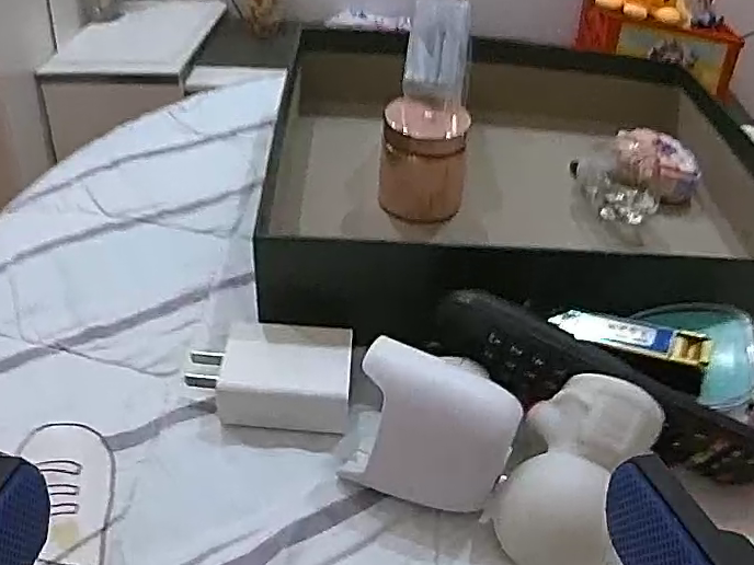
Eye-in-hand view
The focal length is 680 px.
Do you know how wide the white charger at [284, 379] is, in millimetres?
Maybe 42 millimetres.
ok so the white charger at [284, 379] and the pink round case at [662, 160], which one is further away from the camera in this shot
That would be the pink round case.
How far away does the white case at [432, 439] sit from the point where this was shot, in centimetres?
Somewhere near 21.2 centimetres.
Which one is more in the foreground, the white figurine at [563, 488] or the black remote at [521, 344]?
The closer one is the white figurine.
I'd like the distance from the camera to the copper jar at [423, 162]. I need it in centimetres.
It's about 33.0 centimetres away.
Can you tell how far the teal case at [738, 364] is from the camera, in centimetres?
23.4 centimetres, roughly.
